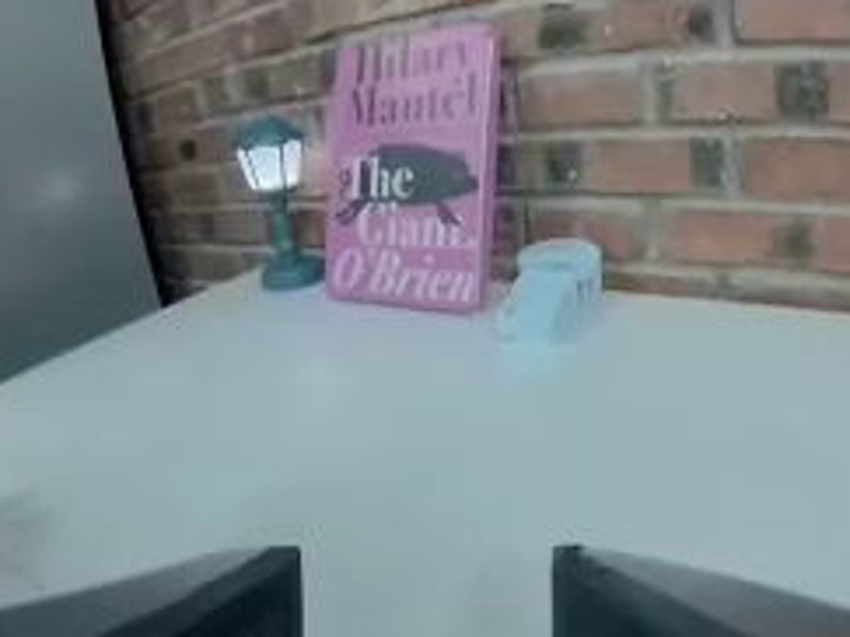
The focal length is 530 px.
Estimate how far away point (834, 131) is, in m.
0.323
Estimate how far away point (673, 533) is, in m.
0.199
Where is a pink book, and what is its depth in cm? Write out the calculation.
Location: (414, 106)
Endpoints: (407, 305), (416, 36)
Span in pixels = √((416 - 407)² + (305 - 36)²) = 269 px
Physical span ≈ 23.8 cm
Distance = focal length × physical span / span in pixels = 530 × 23.8 / 269 = 46.9 cm
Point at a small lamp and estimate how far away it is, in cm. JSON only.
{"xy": [264, 141], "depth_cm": 50.9}
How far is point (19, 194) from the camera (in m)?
0.558
